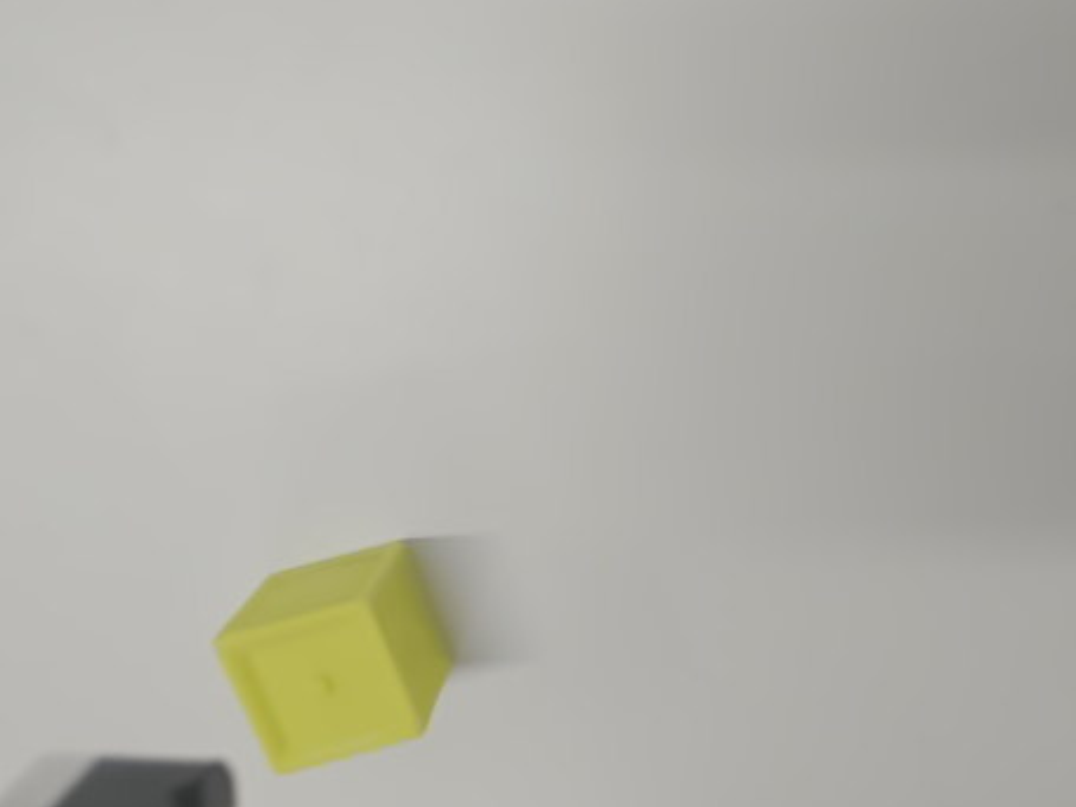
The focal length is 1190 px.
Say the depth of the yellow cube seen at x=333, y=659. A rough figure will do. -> About 405mm.
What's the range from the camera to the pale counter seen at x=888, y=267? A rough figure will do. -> About 415mm.
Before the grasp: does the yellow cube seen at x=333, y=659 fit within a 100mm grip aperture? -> Yes.
